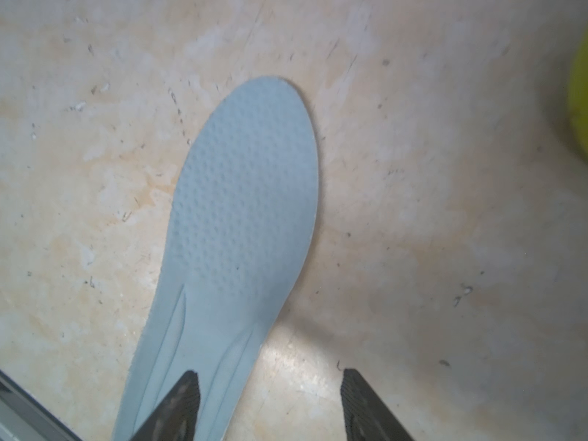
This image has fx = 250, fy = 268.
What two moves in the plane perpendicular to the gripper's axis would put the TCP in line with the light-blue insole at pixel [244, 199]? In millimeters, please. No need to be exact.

left 17 millimetres / up 41 millimetres

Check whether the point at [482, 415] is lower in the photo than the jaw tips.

yes

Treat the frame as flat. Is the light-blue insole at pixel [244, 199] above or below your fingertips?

above

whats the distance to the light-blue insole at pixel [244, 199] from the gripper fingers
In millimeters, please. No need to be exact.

about 82 millimetres

